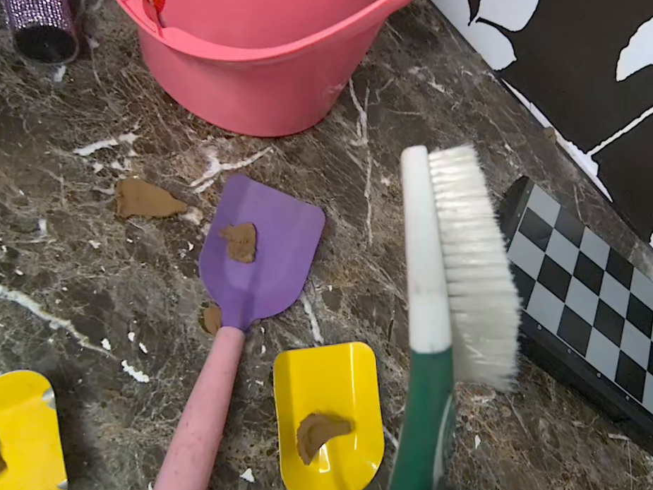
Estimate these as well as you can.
Input: How far does the spot at pixel <131, 378> lie from the point of view of this shot?
Output: 29.4 centimeters
Input: distance camera the spot at pixel <140, 464>
Output: 27.8 centimeters
Input: How far into the scene is the brush seen at <471, 260>, counting from the camera?
Output: 12.4 centimeters
Input: How much farther from the viewer is the spot at pixel <524, 311> than the spot at pixel <73, 273>?
Output: 5.6 centimeters
Input: What distance is there between the brush seen at <471, 260> and the spot at pixel <117, 372>?
Output: 23.9 centimeters
